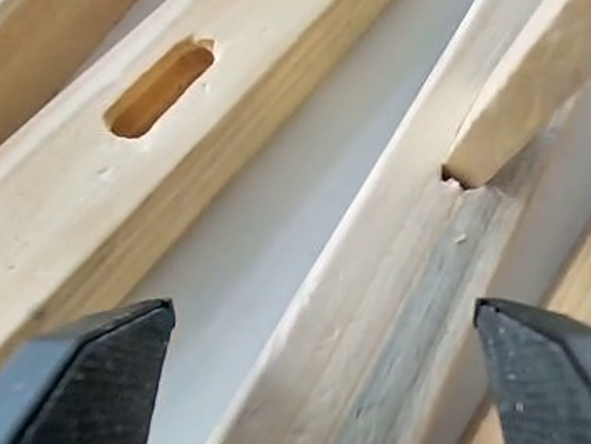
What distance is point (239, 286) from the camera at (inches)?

4.8 in or so.

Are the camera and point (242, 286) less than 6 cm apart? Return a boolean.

False

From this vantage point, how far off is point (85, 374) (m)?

Looks like 0.071 m.

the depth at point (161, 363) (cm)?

Roughly 9.8 cm.

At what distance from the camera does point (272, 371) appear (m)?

It's about 0.094 m away.

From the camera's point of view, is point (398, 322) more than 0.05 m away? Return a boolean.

True

